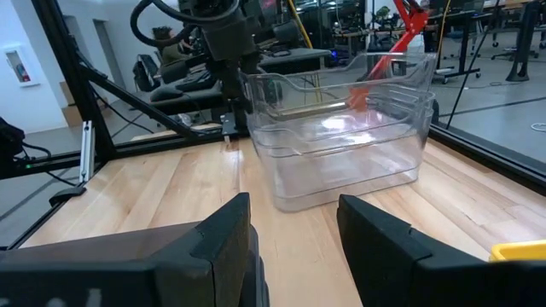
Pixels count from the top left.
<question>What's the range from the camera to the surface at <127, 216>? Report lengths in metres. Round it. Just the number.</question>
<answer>0.4</answer>
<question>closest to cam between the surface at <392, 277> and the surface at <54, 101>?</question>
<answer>surface at <392, 277></answer>
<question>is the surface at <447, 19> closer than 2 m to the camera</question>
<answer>no</answer>
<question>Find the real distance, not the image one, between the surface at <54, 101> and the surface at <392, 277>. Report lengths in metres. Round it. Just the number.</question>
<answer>4.9</answer>
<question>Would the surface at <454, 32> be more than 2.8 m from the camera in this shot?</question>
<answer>yes</answer>
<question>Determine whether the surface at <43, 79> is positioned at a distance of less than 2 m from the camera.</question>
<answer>no</answer>
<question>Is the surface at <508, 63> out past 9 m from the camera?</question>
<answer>no</answer>
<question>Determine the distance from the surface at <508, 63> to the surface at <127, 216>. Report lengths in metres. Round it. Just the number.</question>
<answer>5.7</answer>
